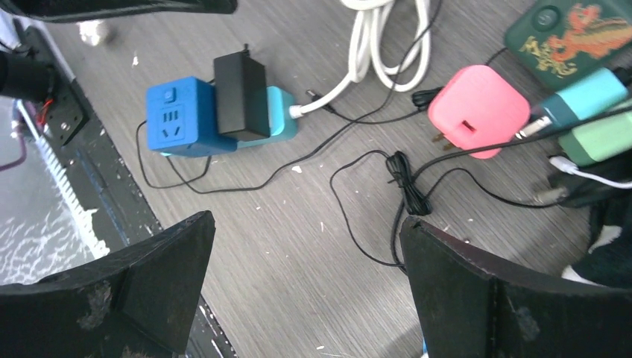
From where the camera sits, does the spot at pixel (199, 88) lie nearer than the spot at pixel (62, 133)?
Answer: yep
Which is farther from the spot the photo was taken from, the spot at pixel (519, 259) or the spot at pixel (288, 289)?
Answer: spot at pixel (288, 289)
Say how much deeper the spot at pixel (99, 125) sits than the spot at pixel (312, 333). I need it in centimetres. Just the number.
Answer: 12.0
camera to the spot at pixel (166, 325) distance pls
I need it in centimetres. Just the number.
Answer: 10.2
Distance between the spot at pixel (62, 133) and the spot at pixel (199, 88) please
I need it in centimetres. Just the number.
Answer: 33.4
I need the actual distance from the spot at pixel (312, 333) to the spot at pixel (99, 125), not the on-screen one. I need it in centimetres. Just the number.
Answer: 40.1
